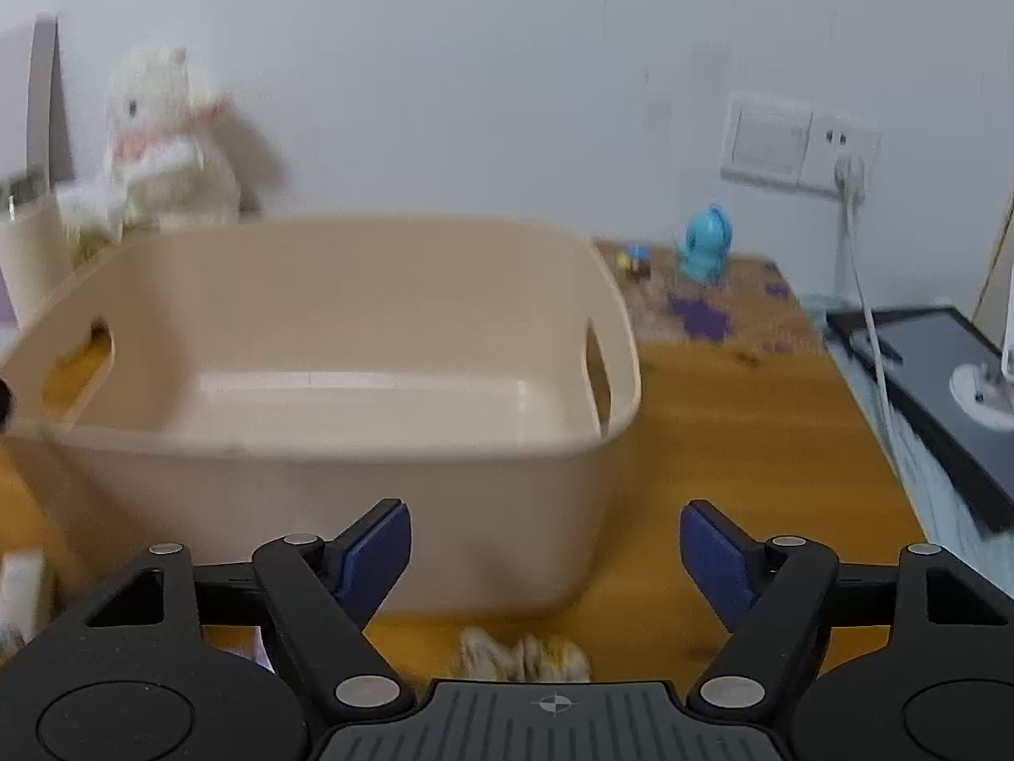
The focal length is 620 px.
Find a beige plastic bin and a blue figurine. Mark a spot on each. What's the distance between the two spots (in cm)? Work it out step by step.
Beige plastic bin: at (293, 375), depth ~ 39.2 cm
Blue figurine: at (703, 256), depth ~ 56.7 cm
Gap across the image ~ 33.4 cm
Depth gap = 56.7 - 39.2 = 17.5 cm
Total distance = sqrt(gap across the image**2 + depth gap**2) = sqrt(33.4**2 + 17.5**2) = 37.7 cm
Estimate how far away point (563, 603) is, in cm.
28.0
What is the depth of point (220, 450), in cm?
18.0
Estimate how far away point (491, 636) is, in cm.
25.8
